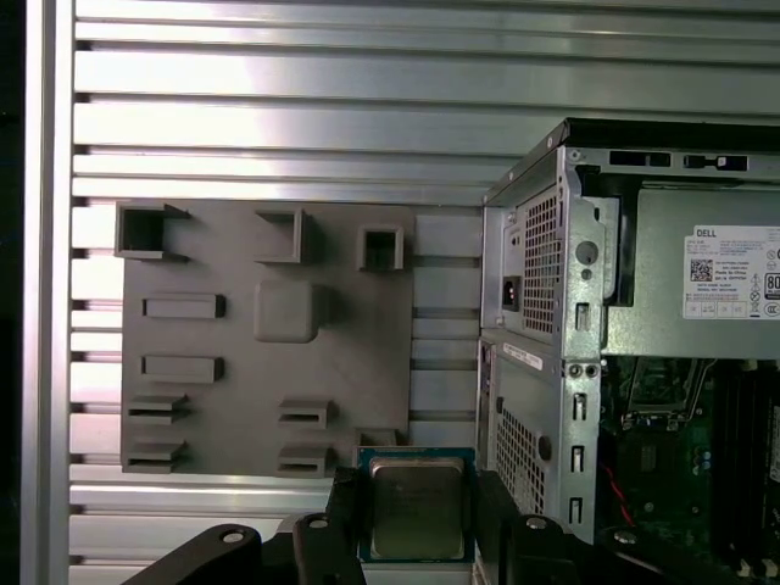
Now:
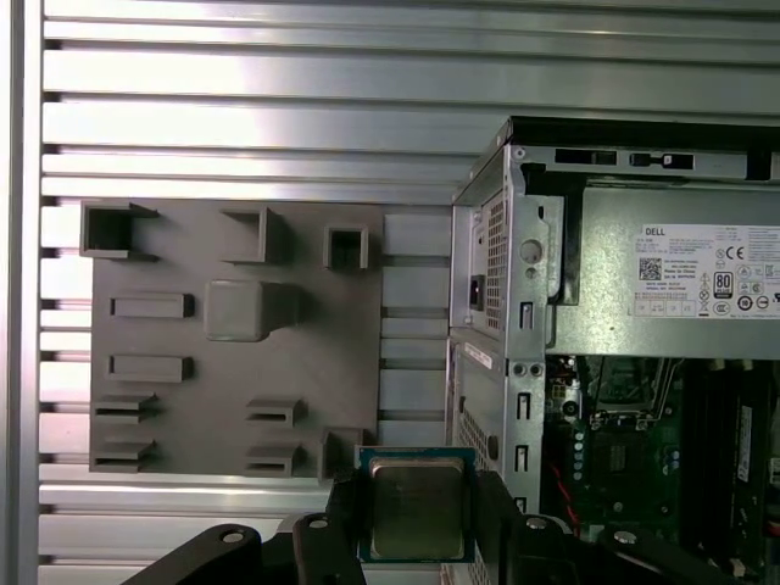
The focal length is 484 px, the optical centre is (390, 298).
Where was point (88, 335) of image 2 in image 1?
[119, 336]
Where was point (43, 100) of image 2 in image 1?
[74, 101]
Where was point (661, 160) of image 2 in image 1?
[715, 162]
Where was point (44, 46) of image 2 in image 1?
[75, 47]
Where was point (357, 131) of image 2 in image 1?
[388, 131]
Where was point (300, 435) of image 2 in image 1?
[331, 436]
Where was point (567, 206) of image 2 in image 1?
[622, 208]
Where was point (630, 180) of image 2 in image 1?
[683, 182]
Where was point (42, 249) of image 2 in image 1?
[72, 249]
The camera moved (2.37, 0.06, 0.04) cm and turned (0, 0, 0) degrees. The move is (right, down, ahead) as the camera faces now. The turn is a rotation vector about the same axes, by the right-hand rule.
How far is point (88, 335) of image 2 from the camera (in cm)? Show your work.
Same point in image 1: (119, 336)
Lens distortion: small
Corrected for the turn = (119, 336) rotated by (0, 0, 0) degrees = (119, 336)
Shift in x = 119 − 88 = 31 px
Pixels from centre = 119 − 390 = -271 px
Depth = (focal length × move right − pixels from centre × move ahead) ÷ shift = (484 × 2.37 − (-271) × 0.04) ÷ 31 = (1147.08 − (-10.84)) ÷ 31 = 1157.92 ÷ 31 = 37.4 cm
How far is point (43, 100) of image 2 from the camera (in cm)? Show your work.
Same point in image 1: (74, 101)
Lens distortion: small
Corrected for the turn = (74, 101) rotated by (0, 0, 0) degrees = (74, 101)
Shift in x = 74 − 43 = 31 px
Pixels from centre = 74 − 390 = -316 px
Depth = (focal length × move right − pixels from centre × move ahead) ÷ shift = (484 × 2.37 − (-316) × 0.04) ÷ 31 = (1147.08 − (-12.64)) ÷ 31 = 1159.72 ÷ 31 = 37.4 cm
